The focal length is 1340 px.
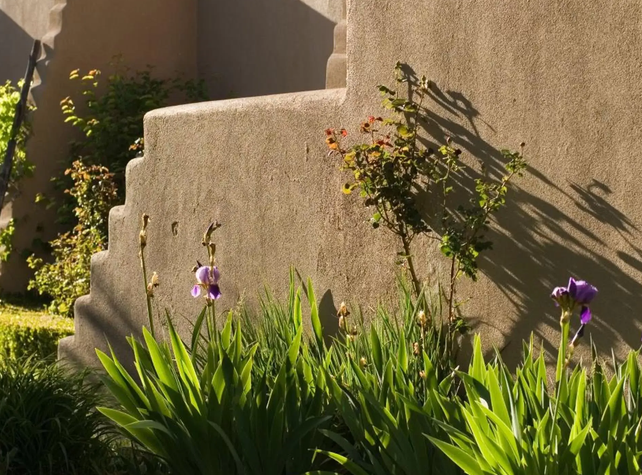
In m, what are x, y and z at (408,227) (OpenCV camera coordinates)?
(0.42, -0.05, 6.49)

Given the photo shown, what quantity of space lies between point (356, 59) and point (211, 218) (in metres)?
1.46

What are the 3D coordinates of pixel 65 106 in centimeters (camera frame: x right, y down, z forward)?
(-226, -116, 1191)

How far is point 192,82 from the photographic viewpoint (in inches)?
493

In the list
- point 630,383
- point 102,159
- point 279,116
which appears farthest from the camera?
point 102,159

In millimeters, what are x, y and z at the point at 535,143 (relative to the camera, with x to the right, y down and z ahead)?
(954, -421, 5964)

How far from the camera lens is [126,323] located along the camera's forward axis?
8.34 m

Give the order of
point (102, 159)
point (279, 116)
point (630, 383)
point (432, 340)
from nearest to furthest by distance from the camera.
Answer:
point (630, 383), point (432, 340), point (279, 116), point (102, 159)

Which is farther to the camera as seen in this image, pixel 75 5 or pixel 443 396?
pixel 75 5

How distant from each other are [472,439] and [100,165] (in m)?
7.08

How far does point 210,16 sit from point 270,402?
7.59 meters

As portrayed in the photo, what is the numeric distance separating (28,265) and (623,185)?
24.9 feet

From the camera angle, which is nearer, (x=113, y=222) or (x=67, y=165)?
(x=113, y=222)

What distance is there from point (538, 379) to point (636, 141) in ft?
3.69

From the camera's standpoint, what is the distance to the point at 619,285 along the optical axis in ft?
18.3

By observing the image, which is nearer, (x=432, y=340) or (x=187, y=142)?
(x=432, y=340)

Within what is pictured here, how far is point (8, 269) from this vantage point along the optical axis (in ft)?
40.1

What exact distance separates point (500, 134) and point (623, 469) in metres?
1.89

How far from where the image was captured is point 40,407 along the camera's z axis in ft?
20.8

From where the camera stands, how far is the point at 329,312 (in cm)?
702

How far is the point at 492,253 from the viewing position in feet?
20.4

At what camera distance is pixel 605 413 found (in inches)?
190

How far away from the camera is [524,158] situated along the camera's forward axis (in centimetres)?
602
